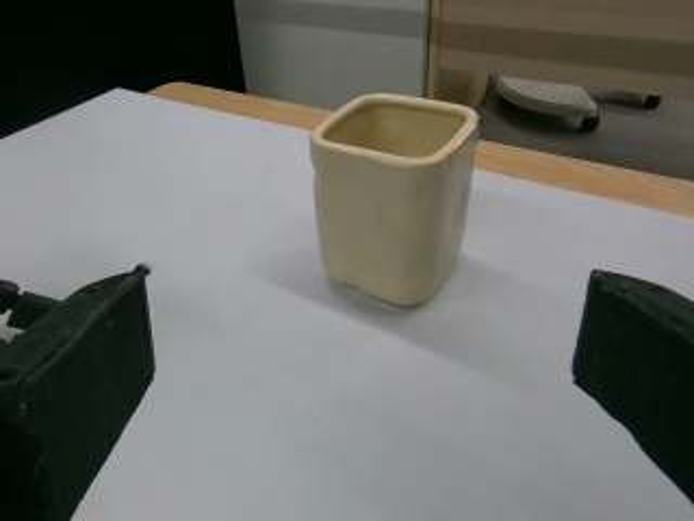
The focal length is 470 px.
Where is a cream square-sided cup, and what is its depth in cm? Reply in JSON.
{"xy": [393, 196], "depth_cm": 24.8}
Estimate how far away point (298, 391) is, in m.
0.264
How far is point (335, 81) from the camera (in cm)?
168.2
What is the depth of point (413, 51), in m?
1.465
